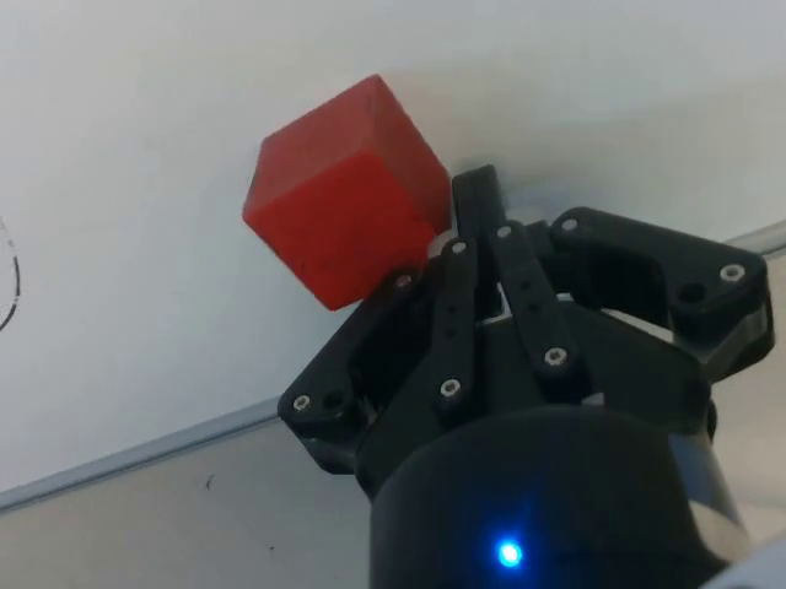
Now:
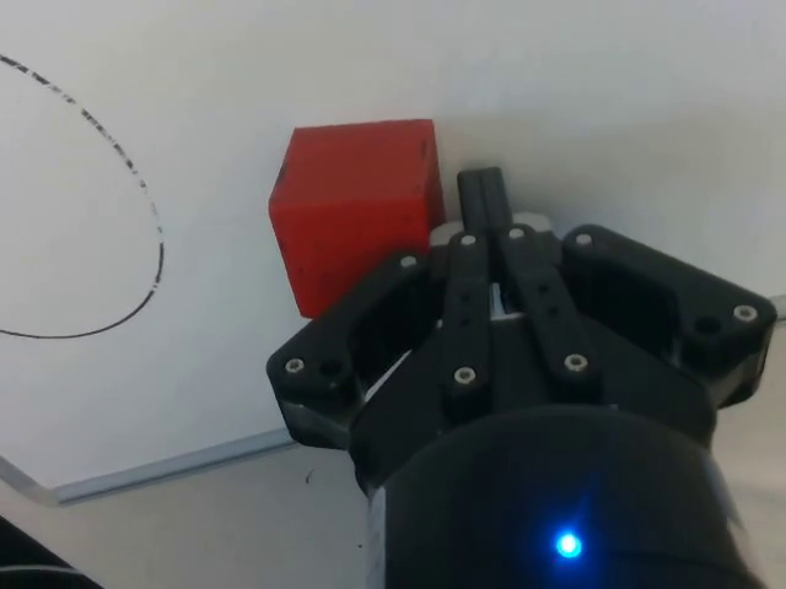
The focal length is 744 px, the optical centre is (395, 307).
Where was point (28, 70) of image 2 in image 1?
out of view
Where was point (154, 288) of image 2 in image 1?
[16, 303]
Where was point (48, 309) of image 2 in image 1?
out of view
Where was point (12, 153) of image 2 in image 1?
out of view
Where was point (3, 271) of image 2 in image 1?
out of view
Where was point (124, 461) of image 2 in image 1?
[21, 477]
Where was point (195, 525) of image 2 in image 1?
[105, 538]
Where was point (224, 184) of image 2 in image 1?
[65, 196]
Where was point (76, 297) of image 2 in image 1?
out of view
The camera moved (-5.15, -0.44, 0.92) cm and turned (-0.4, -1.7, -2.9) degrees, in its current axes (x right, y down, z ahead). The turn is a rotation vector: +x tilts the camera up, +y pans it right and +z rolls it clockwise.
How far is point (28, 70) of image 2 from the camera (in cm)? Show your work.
In image 1: out of view, so can't triangulate
Estimated depth ≈ 26.3 cm
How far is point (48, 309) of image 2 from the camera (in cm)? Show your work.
In image 1: out of view, so can't triangulate
Estimated depth ≈ 34.7 cm
